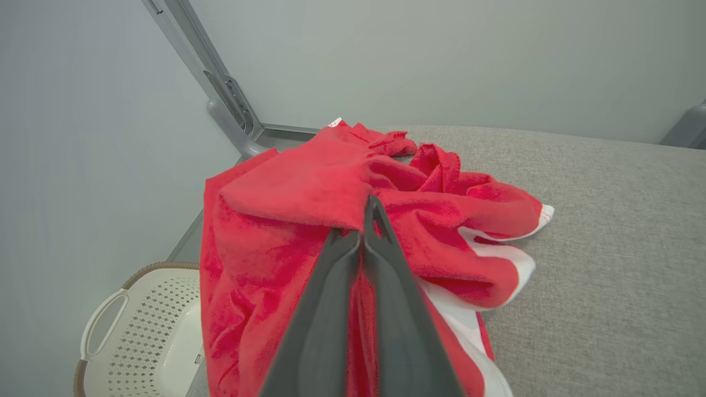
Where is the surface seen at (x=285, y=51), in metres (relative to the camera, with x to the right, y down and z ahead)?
(-0.146, -0.301, 0.583)

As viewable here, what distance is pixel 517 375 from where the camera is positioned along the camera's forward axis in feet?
0.482

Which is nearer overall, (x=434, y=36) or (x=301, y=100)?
(x=434, y=36)

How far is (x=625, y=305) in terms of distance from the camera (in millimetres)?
156

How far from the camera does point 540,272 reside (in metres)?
0.178

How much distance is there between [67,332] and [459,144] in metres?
0.675

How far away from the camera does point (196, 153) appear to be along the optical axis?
0.624m

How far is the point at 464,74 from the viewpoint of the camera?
0.493m

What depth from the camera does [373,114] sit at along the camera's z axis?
2.105 feet

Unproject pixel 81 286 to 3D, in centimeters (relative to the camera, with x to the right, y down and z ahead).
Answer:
(-46.7, 16.8, 44.0)

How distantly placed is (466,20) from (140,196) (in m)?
0.671

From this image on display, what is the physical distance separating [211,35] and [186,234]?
47.0 cm

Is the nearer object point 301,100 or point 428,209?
point 428,209

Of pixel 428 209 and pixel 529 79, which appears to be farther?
pixel 529 79

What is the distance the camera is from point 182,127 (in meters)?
0.578

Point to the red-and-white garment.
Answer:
[287, 188]

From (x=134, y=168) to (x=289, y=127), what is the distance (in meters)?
0.394

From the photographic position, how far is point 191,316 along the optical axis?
0.573 m
